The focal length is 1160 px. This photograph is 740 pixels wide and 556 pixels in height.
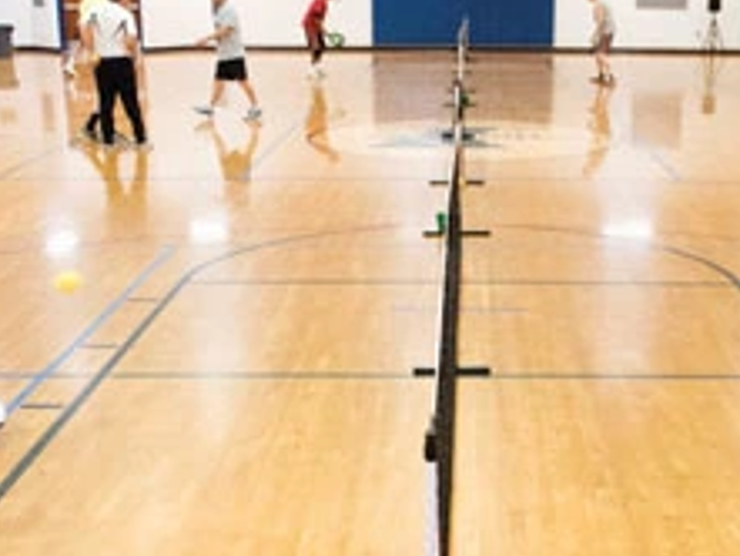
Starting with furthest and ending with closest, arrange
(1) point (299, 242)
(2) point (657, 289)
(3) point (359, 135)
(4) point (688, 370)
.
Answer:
(3) point (359, 135) → (1) point (299, 242) → (2) point (657, 289) → (4) point (688, 370)

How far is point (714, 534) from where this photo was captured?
4.78m

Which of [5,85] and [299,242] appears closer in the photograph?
[299,242]

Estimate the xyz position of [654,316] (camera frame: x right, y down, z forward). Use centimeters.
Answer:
(195, 26, 777)

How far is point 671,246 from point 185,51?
22897 mm

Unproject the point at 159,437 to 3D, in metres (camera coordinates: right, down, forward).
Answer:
(-1.03, 0.79, 6.02)

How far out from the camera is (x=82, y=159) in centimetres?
1416

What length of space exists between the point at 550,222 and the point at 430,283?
2.29 meters

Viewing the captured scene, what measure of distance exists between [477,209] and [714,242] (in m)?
2.40

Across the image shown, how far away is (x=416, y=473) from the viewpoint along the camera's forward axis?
545 centimetres

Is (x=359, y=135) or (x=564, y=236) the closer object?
(x=564, y=236)

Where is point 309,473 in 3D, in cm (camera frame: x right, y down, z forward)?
(-26, 91, 551)

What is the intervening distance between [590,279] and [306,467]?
3.80 m

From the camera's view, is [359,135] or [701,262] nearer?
[701,262]

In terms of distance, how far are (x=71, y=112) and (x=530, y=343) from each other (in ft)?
42.9

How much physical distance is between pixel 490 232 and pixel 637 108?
31.7 ft

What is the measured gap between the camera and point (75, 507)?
5276 millimetres

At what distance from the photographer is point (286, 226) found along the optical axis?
1056cm

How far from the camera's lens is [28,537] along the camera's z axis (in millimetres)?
5020

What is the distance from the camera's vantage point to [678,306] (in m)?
7.98

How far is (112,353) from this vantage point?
287 inches

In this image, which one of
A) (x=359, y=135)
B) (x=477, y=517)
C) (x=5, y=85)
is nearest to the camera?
(x=477, y=517)

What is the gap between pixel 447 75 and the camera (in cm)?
2469
